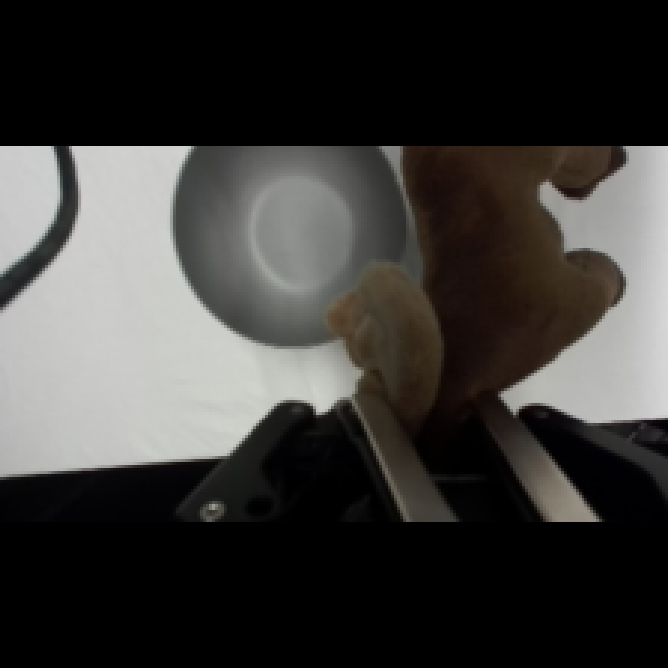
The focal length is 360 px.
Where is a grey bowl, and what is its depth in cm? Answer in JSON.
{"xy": [266, 237], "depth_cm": 32.0}
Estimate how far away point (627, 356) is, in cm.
30.8
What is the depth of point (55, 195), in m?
0.34
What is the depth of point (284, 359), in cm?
35.1
